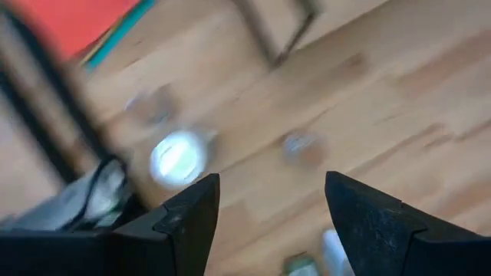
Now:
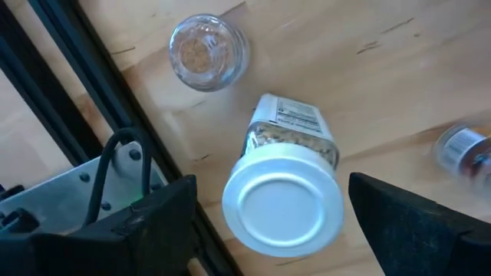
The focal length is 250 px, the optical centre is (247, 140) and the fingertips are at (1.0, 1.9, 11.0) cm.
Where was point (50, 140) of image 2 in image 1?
[40, 177]
